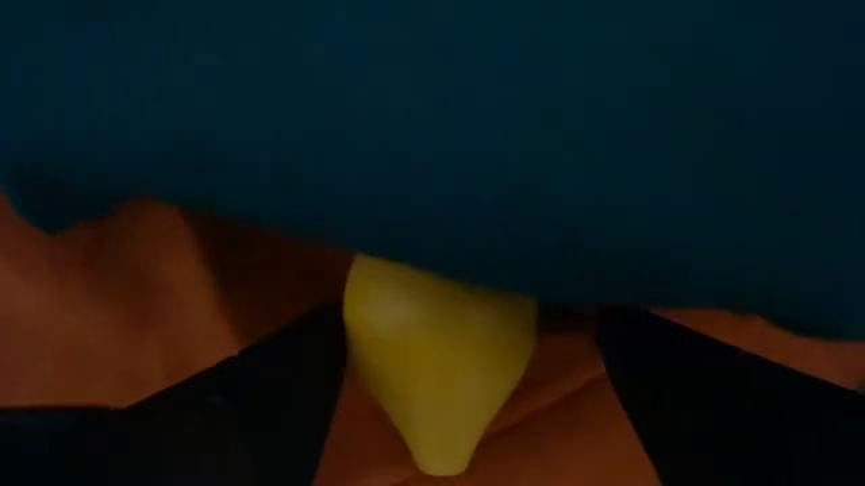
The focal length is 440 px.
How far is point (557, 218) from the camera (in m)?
0.055
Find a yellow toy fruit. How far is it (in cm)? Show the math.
Pixel: (442, 332)
Opposite edges: (352, 352), (509, 394)
Size in the image = √((509 − 352)² + (394 − 352)²) = 163 px
Real size ≈ 3.2 cm
Distance from the camera = focal length × real size ÷ size in the image = 440 × 3.2 ÷ 163 = 8.6 cm
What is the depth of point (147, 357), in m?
0.094
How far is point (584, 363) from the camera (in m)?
0.102
